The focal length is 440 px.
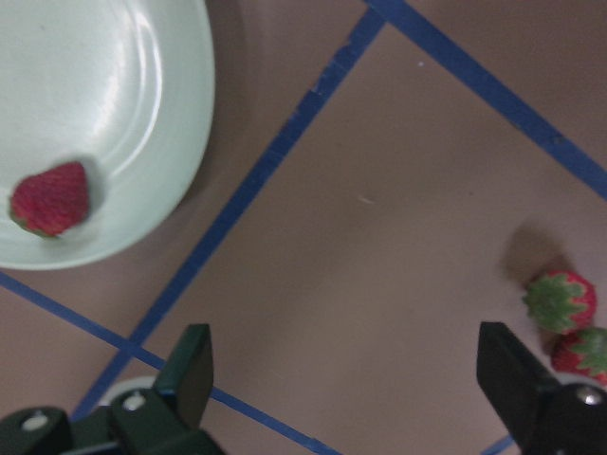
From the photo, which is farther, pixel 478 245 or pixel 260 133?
pixel 478 245

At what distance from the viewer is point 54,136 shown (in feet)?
0.677

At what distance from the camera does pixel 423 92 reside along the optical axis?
0.195 m

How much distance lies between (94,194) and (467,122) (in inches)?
7.01

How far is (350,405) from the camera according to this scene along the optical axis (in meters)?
0.284

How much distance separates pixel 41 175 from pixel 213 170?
3.04 inches

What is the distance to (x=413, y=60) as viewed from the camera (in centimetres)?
18.9

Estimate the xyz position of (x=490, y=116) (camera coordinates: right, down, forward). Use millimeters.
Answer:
(80, -49, 198)

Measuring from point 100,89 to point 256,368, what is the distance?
0.585 feet

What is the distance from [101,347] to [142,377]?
32 mm

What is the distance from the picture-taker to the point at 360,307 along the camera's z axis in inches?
9.82

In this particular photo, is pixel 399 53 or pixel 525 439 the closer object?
pixel 525 439

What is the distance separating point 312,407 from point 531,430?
225 millimetres

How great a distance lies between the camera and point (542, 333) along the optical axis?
9.89 inches

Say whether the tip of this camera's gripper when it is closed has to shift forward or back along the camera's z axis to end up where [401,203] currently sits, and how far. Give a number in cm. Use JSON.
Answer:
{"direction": "forward", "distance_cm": 6.0}

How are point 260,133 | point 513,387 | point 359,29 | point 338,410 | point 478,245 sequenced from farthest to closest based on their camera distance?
point 338,410 > point 478,245 > point 260,133 > point 359,29 > point 513,387

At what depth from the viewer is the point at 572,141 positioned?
201 mm

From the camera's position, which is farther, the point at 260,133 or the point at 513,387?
the point at 260,133

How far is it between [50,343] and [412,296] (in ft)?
0.728

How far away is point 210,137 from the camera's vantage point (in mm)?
210

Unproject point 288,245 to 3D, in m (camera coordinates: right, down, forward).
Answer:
(-0.012, 0.010, 0.234)

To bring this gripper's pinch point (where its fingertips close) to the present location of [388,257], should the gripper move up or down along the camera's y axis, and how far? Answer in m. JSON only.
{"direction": "up", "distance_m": 0.022}

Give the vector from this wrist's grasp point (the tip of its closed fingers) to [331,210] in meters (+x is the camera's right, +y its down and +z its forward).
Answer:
(-0.001, -0.046, 0.064)

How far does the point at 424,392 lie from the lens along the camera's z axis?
276mm

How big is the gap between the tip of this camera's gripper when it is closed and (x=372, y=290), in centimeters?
8.7

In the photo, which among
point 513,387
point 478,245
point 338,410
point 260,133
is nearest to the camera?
point 513,387

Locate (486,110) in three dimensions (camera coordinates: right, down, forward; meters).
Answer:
(0.078, -0.051, 0.197)
